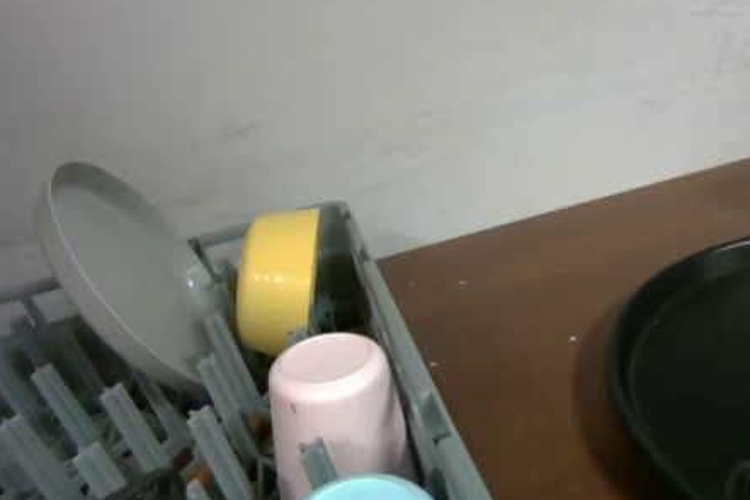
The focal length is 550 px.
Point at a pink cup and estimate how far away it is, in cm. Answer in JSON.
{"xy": [335, 405], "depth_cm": 24.8}
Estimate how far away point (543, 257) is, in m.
0.56
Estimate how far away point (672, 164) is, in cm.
67.9
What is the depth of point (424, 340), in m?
0.46
